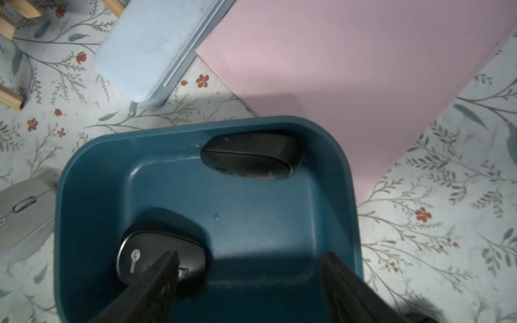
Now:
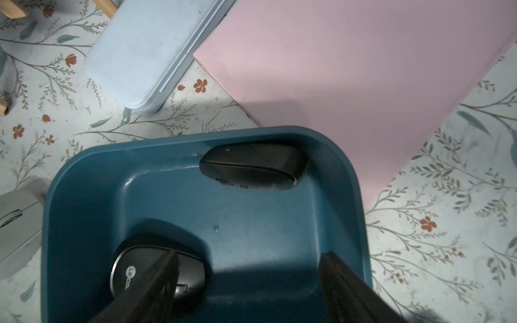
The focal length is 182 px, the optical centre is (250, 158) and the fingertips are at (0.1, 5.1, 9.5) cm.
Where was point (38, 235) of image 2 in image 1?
[51, 221]
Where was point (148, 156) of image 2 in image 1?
[152, 146]
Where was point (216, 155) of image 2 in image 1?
[216, 144]
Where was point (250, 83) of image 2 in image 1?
[250, 77]
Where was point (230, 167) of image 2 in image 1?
[229, 156]
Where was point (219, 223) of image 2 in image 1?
[219, 212]
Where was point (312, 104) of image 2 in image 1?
[310, 98]
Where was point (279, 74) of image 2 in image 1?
[278, 69]
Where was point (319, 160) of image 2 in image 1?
[315, 151]
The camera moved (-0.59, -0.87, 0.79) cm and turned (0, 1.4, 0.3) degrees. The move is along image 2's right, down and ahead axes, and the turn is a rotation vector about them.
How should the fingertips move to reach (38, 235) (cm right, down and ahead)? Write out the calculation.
Match in image 1: (51, 221)
Lens distortion: small
Corrected for the turn = (51, 221) rotated by (0, -1.4, -0.3) degrees = (41, 224)
Disparity in y = 224 - 235 = -11 px
Pixels from centre = 224 - 158 = 66 px
Depth = (focal length * move down - pixels from centre * move ahead) / disparity = (182 * (-0.87) - 66 * 0.79) / (-11) = (-158.34 - 52.14) / (-11) = -210.48 / (-11) = 19.1 cm
Right of the camera ≈ -22.3 cm
Down from the camera ≈ 7.7 cm
Offset = (right, down, depth) - fingertips = (-22.3, 7.7, 19.1) - (0.1, 5.1, 9.5) = (-22.4, 2.6, 9.6) cm
Between the fingers? no
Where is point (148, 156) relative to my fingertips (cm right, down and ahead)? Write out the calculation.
Match in image 1: (152, 146)
Lens distortion: small, but non-square pixels can throw off triangulation
Estimated depth ≈ 16.8 cm
Right of the camera = (x - centre x) * depth / focal length = (148 - 250) * 16.8 / 182 = -9.4 cm
Down from the camera = (y - centre y) * depth / focal length = (156 - 158) * 16.8 / 182 = -0.2 cm
Offset = (right, down, depth) - fingertips = (-9.4, -0.2, 16.8) - (0.1, 5.1, 9.5) = (-9.5, -5.3, 7.3) cm
Between the fingers? no
